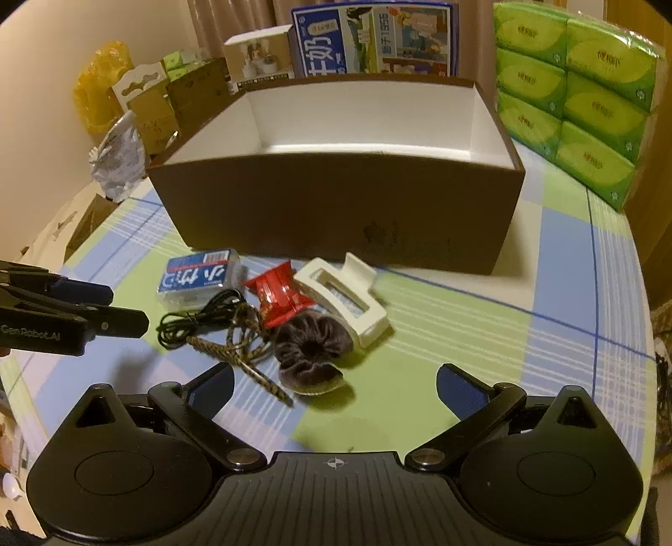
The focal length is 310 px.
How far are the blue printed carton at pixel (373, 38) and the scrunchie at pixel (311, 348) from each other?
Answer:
~0.495m
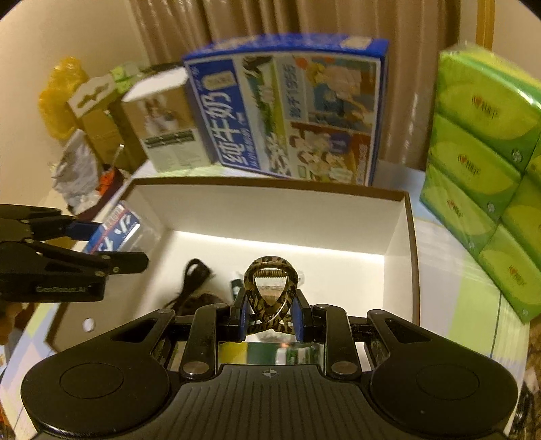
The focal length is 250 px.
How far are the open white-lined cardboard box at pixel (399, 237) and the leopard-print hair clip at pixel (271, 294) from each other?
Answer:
~0.173m
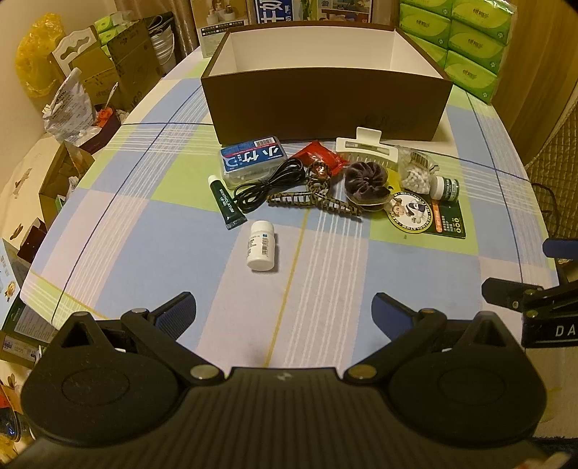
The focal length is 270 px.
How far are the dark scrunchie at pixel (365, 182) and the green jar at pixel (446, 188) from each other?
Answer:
~0.121m
